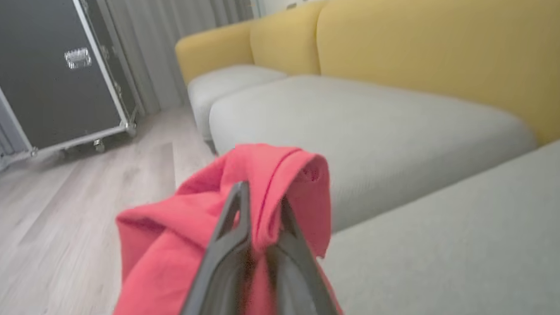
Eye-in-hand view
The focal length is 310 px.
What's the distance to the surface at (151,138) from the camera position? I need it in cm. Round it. Approximately 234 centimetres
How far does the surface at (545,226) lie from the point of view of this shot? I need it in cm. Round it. Approximately 32 centimetres
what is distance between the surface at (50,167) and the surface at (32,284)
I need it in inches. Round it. Approximately 62 inches
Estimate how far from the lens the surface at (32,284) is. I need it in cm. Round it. Approximately 96 centimetres
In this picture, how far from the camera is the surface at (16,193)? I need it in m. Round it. Approximately 1.81 metres
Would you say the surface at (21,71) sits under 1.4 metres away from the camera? Nope
